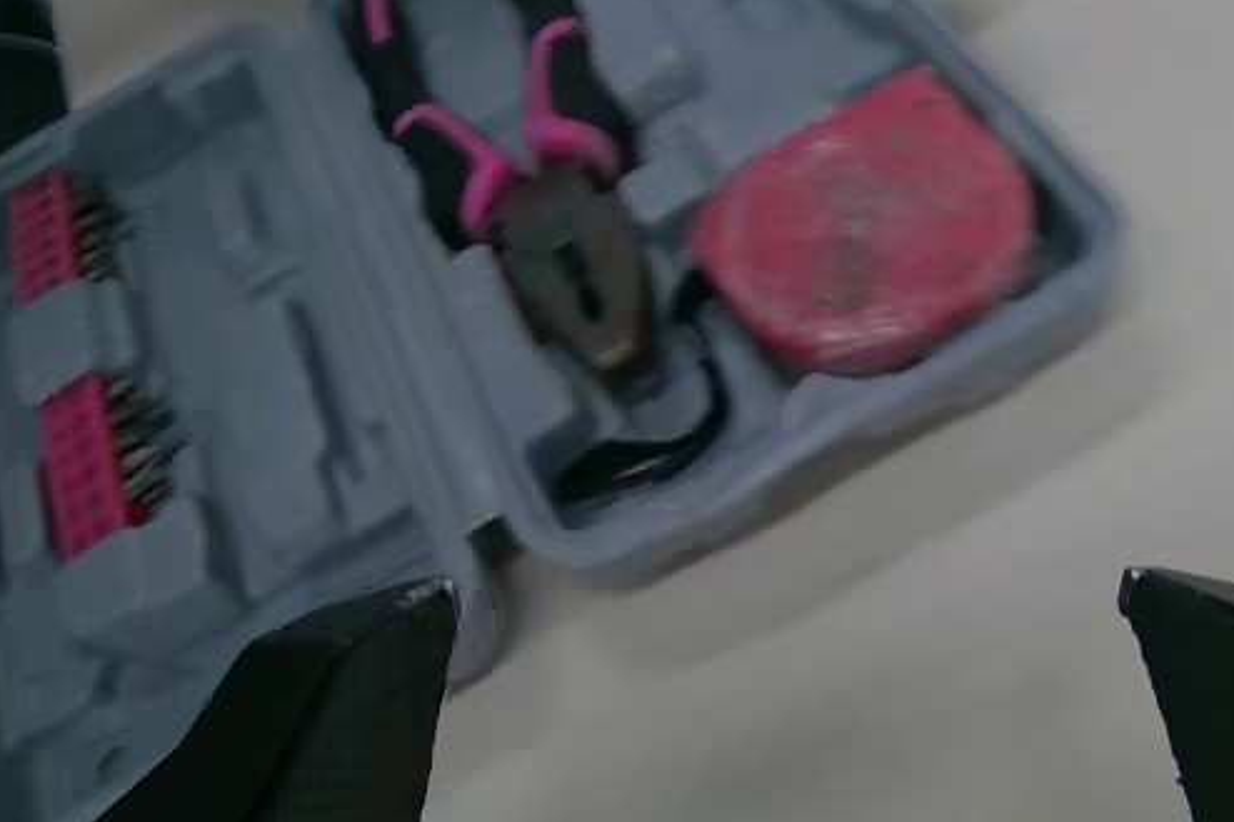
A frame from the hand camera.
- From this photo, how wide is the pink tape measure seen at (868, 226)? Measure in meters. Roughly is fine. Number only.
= 0.06
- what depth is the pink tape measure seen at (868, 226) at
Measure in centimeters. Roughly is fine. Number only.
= 18
